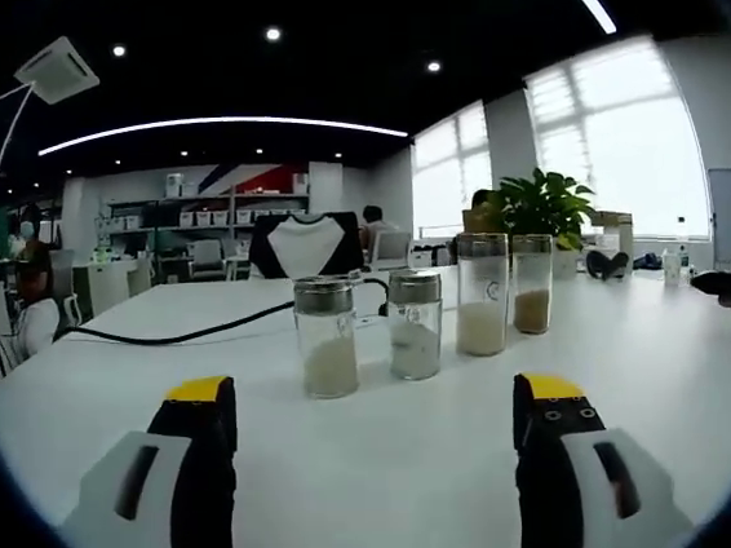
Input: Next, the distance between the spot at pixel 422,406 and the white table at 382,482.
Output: 0.08 meters or so.
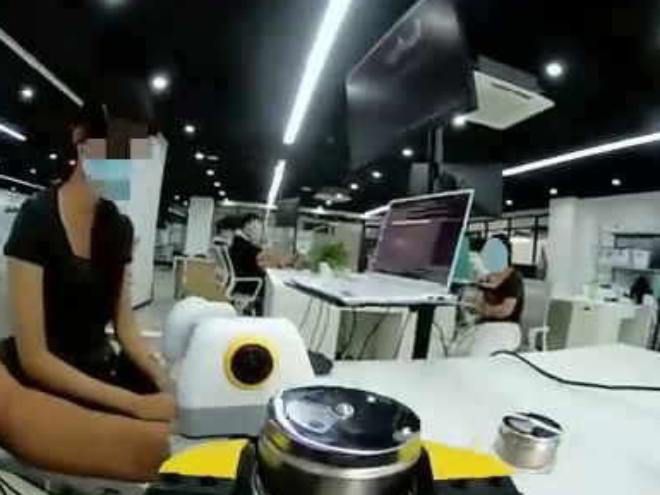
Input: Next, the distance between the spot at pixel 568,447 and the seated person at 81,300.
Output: 0.82 meters or so.
